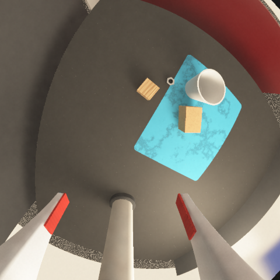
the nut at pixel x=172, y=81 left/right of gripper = right
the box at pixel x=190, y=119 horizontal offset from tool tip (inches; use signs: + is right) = 5.6
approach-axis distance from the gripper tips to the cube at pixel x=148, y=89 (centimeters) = 22.0
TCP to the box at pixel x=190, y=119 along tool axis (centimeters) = 20.9
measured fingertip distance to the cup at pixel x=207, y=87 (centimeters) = 32.5
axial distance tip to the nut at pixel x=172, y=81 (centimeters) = 25.0
